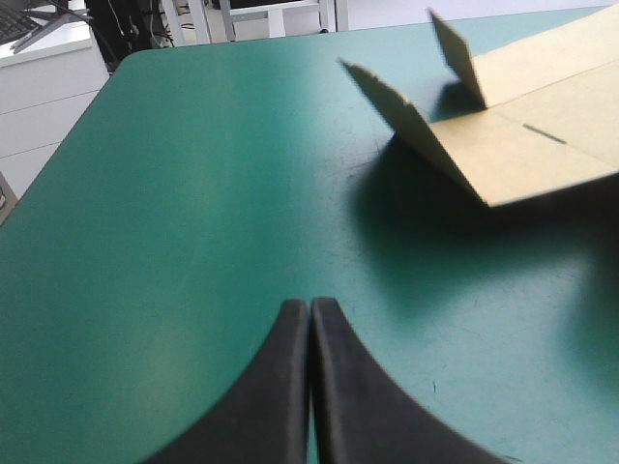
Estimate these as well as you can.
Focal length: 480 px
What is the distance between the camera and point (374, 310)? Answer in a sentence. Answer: By my estimate, point (374, 310) is 0.305 metres from the camera.
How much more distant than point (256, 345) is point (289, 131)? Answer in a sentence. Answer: Point (289, 131) sits deeper in the scene than point (256, 345), by 0.190 metres.
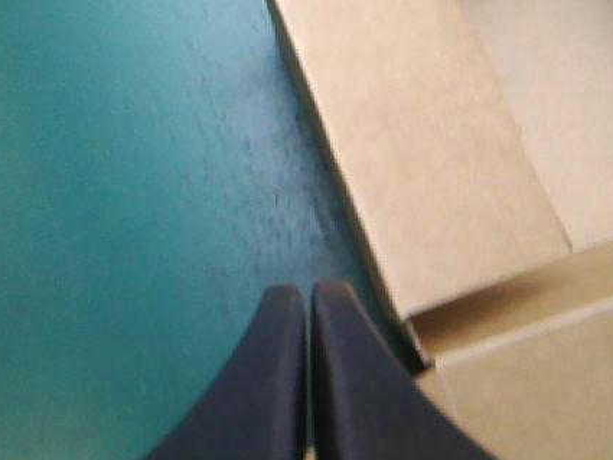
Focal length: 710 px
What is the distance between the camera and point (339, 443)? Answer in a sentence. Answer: By my estimate, point (339, 443) is 0.078 metres from the camera.
